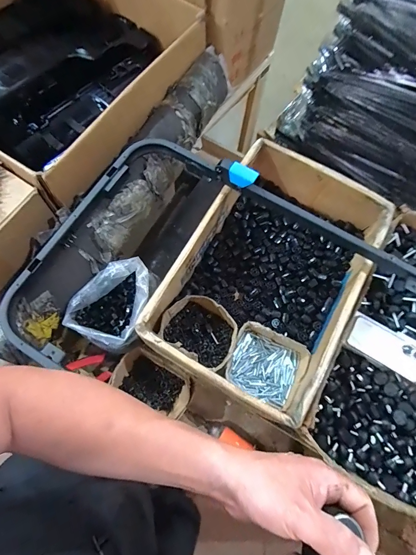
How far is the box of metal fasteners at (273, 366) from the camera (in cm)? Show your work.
Edges: (234, 347), (301, 380)
Actual size ≈ 16.3 cm
Size in the image = √((301 − 234)² + (380 − 347)²) = 75 px
Focal length ≈ 330 px
Distance = focal length × actual size / size in the image = 330 × 16.3 / 75 = 71.7 cm
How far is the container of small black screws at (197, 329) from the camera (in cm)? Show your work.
Edges: (164, 312), (232, 352)
Actual size ≈ 17.7 cm
Size in the image = √((232 − 164)² + (352 − 312)²) = 79 px
Distance = focal length × actual size / size in the image = 330 × 17.7 / 79 = 73.9 cm
